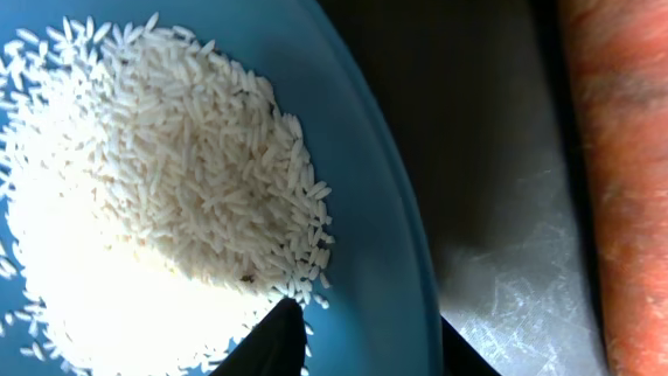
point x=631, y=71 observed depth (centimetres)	6.5
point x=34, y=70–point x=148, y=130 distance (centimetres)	3.9
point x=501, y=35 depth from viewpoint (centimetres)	9.0
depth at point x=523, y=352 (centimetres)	10.6
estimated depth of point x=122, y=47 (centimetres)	10.1
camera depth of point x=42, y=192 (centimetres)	11.7
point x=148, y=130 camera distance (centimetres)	10.4
